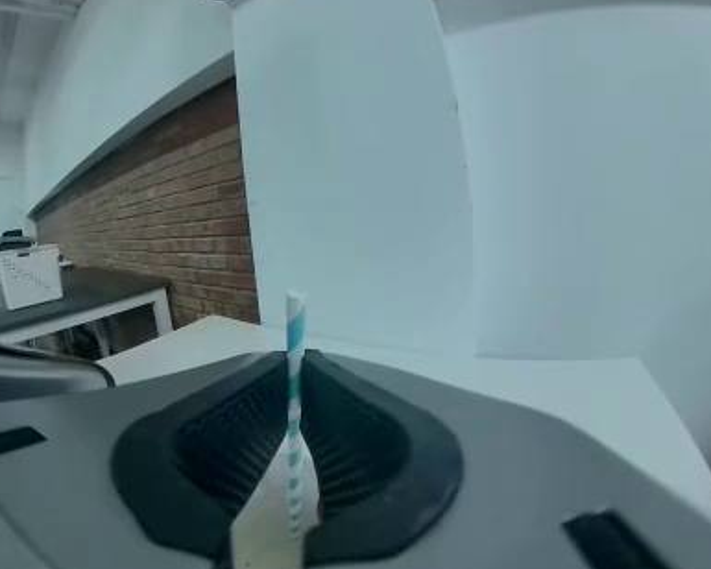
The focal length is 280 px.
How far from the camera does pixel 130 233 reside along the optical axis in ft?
3.550

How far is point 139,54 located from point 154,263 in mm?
874

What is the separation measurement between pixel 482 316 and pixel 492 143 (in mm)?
331

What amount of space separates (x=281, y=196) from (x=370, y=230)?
0.174 m

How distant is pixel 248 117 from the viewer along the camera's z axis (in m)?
0.439

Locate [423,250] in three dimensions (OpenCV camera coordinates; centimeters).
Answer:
(9.6, -4.5, 39.5)

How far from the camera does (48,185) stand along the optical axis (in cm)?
139.0

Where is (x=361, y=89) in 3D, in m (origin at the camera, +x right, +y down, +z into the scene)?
(0.019, -0.283, 0.349)

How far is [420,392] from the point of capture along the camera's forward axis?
0.276 ft

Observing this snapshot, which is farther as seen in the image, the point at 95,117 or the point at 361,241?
the point at 95,117

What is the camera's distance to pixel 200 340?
0.494 m

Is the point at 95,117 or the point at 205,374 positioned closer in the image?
the point at 205,374

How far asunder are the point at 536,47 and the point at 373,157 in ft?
1.292

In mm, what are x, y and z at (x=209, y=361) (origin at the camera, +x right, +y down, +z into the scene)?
(-235, 138, 434)

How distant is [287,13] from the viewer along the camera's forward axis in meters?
0.337

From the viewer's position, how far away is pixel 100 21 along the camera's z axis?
0.638 metres

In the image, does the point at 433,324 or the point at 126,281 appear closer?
the point at 433,324

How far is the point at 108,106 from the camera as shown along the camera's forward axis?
0.730 meters

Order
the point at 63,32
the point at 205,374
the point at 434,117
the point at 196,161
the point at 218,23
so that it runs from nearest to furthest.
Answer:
the point at 205,374, the point at 434,117, the point at 218,23, the point at 196,161, the point at 63,32

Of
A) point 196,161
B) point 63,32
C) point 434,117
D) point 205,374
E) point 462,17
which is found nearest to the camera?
point 205,374

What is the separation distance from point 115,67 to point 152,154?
448 millimetres

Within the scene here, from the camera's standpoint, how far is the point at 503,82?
1.338 ft

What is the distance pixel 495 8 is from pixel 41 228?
16.177 ft
